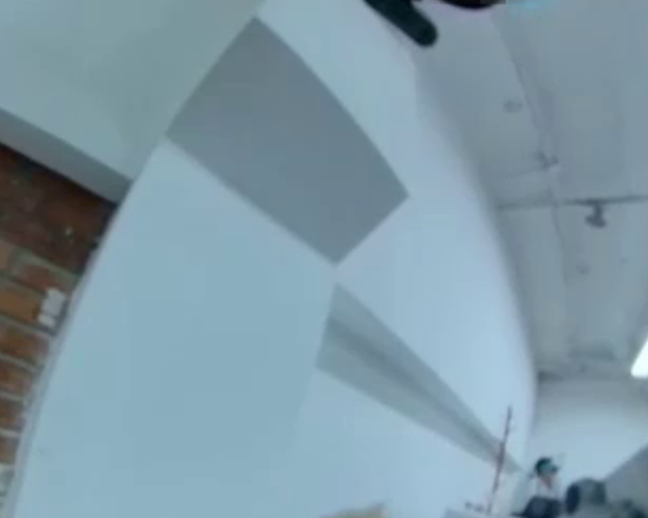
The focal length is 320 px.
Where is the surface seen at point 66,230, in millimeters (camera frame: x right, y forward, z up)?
(-425, 454, 78)

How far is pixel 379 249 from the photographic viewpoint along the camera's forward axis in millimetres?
899

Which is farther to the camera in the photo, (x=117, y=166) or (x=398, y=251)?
(x=398, y=251)

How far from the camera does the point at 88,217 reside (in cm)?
48.7

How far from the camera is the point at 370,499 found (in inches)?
38.59

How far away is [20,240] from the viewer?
15.35 inches

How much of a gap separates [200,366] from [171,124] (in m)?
0.35

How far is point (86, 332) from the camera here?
297 mm

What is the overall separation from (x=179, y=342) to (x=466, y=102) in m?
2.24

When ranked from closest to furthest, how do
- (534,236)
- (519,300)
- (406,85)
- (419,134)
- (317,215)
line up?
1. (317,215)
2. (406,85)
3. (419,134)
4. (534,236)
5. (519,300)

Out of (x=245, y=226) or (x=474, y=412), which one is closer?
(x=245, y=226)

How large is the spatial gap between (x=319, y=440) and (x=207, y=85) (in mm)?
866

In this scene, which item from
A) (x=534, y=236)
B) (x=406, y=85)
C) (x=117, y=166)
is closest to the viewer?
(x=117, y=166)

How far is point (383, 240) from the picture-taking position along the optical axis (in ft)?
3.04

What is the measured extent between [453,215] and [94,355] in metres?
1.56

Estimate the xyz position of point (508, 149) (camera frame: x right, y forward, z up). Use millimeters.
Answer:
(1244, 2185, 786)

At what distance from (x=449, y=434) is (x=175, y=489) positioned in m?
1.75

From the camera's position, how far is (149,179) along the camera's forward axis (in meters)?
0.41

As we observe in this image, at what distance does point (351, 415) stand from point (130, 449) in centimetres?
78.5

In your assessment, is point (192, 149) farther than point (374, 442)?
No

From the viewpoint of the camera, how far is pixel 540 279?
3192 mm

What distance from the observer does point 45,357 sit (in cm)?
37.3

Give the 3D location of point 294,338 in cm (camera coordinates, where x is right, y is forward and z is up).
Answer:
(-4.9, 54.4, -13.6)
